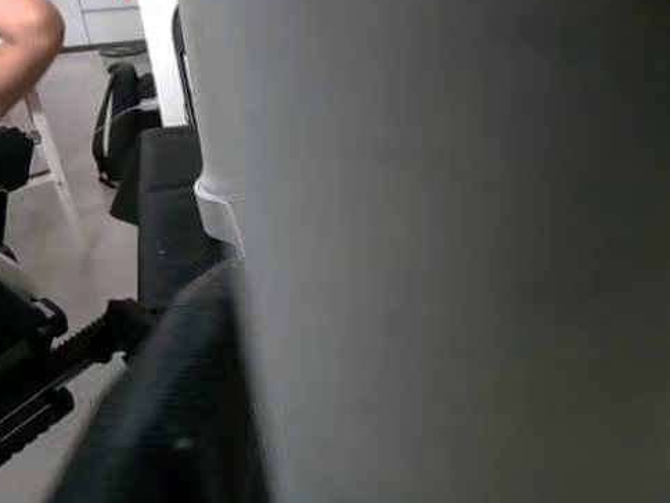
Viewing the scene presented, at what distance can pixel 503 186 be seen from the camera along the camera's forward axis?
45 millimetres

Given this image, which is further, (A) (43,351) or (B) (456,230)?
(A) (43,351)

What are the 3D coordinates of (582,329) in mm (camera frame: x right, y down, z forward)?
(25, 8, 57)

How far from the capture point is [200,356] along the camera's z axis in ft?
0.22

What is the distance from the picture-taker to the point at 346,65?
0.05 m

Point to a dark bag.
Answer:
[119, 122]

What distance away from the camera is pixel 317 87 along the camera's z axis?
0.05 metres

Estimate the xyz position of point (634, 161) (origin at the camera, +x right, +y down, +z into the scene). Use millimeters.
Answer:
(23, -7, 43)

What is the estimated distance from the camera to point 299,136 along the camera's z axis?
0.05 m

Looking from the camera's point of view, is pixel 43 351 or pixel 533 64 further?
pixel 43 351

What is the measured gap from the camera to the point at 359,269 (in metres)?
0.05

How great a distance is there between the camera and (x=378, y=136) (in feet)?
0.15

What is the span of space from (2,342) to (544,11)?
0.629 feet

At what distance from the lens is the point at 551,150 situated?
1.69 inches

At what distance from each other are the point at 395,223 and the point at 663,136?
0.02 meters

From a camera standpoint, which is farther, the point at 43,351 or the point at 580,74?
the point at 43,351
